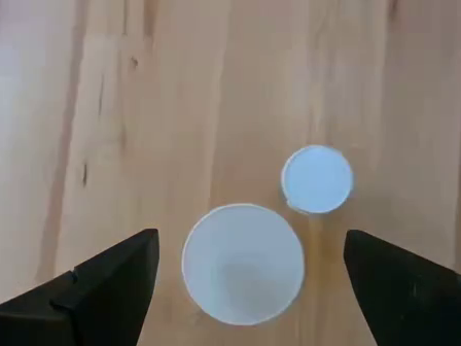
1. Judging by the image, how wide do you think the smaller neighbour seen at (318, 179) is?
roughly 1.1 in
